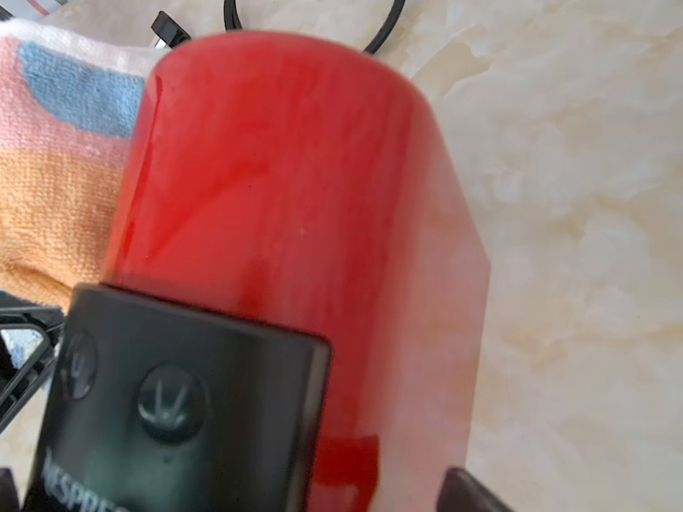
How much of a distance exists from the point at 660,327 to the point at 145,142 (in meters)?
0.237

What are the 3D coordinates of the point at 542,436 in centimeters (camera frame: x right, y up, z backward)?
(9.0, -8.0, -23.6)

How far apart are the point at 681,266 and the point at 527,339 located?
0.067 m

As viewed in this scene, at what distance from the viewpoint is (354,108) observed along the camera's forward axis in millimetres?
88

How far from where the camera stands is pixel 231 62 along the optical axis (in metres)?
0.085

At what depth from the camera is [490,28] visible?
0.285 metres

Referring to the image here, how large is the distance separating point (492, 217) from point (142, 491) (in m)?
0.234

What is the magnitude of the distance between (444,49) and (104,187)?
243 mm

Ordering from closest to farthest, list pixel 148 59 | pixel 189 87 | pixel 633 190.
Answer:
pixel 189 87, pixel 148 59, pixel 633 190

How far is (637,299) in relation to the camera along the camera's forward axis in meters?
0.238

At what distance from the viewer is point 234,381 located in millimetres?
66

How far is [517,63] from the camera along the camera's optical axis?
0.905 feet

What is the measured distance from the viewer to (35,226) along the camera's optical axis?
100 mm

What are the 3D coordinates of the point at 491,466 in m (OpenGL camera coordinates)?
(0.070, -0.097, -0.238)

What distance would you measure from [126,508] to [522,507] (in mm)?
216

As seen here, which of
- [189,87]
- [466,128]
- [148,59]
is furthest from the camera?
[466,128]

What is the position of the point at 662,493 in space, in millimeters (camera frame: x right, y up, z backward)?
(128, -93, -221)

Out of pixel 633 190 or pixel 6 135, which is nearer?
pixel 6 135

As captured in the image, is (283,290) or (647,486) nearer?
(283,290)

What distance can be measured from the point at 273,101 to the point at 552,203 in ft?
0.682

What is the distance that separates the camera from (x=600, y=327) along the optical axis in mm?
239

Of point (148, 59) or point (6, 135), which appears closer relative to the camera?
point (6, 135)

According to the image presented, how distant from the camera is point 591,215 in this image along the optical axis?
250mm
